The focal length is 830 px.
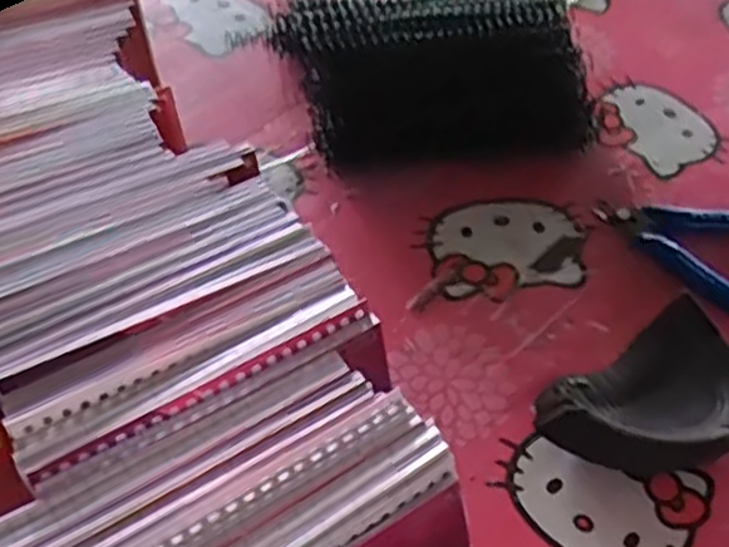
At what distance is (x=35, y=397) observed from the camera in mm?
285

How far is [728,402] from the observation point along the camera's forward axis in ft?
1.191

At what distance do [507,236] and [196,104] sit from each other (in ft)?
0.665

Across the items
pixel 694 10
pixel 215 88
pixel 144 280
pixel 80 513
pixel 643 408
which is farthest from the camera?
pixel 694 10

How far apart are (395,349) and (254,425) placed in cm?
12.5

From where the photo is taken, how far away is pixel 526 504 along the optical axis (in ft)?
1.139

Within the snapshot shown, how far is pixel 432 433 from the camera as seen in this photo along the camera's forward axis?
283mm

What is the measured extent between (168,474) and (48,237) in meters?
0.124

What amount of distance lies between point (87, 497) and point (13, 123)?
7.71 inches

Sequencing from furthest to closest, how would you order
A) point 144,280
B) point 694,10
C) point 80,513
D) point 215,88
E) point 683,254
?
point 694,10 → point 215,88 → point 683,254 → point 144,280 → point 80,513

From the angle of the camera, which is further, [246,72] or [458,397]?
[246,72]

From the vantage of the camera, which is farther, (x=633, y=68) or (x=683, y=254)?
(x=633, y=68)

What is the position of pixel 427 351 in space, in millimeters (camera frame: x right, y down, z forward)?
(30, 38, 396)

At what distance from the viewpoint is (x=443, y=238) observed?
17.56 inches

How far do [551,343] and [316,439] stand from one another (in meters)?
0.165

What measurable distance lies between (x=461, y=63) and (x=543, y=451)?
9.27 inches

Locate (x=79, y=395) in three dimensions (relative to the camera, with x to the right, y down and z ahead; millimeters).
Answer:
(-98, 42, 287)

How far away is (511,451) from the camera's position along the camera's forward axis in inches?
14.33

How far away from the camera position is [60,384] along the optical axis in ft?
0.953

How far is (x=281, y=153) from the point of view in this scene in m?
0.483

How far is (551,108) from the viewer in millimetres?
477

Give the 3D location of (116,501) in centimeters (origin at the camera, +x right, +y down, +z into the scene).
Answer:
(-7.9, 7.2, 26.3)

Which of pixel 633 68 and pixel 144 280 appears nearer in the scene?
pixel 144 280
